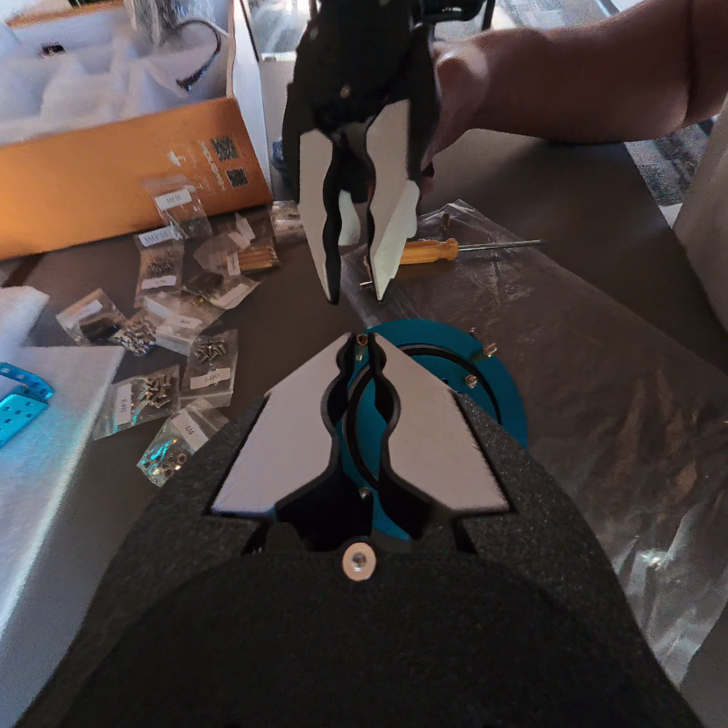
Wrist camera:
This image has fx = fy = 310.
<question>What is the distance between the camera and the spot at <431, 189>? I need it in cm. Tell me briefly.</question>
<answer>Along the camera's viewing axis, the spot at <431, 189> is 30 cm out.</answer>
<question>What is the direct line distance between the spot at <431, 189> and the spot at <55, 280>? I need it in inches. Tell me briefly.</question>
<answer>The spot at <431, 189> and the spot at <55, 280> sit about 14 in from each other.</answer>
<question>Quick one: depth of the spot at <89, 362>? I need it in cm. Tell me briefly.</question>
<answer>In camera coordinates, the spot at <89, 362> has a depth of 23 cm.</answer>
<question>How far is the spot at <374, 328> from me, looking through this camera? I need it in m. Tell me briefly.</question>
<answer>From where the picture was taken, the spot at <374, 328> is about 0.18 m away.</answer>
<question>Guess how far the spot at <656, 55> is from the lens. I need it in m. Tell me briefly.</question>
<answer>The depth of the spot at <656, 55> is 0.26 m.</answer>
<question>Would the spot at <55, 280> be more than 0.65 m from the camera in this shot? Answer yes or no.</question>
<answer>no</answer>
